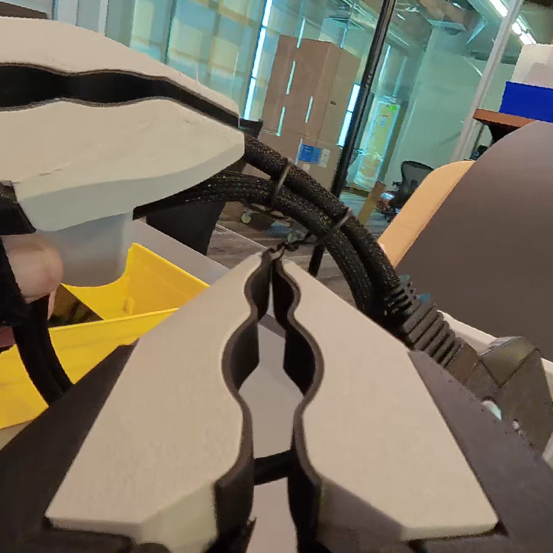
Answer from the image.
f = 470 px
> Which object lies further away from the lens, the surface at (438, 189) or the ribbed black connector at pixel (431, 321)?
surface at (438, 189)
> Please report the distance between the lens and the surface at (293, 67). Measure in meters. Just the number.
4.100
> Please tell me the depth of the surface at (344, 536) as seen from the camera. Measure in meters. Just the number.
0.068
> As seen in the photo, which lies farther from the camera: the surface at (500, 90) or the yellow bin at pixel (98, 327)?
surface at (500, 90)
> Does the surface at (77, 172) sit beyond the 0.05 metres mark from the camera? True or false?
true
